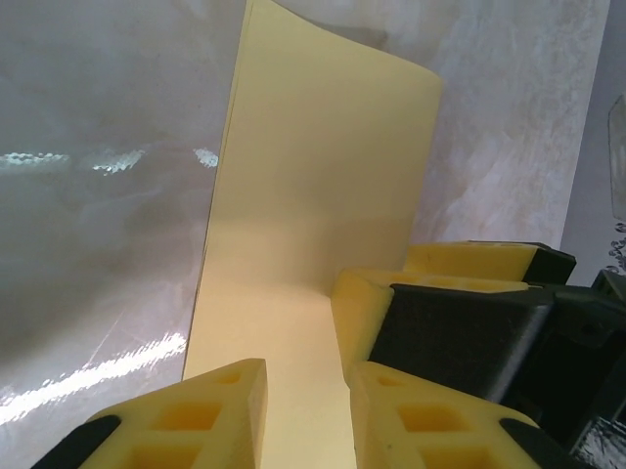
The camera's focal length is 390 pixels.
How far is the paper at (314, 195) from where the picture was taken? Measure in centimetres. 15.1
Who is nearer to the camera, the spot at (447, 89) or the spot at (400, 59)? spot at (400, 59)
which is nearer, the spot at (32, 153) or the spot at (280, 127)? spot at (32, 153)
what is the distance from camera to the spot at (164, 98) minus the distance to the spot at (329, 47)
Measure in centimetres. -3.6
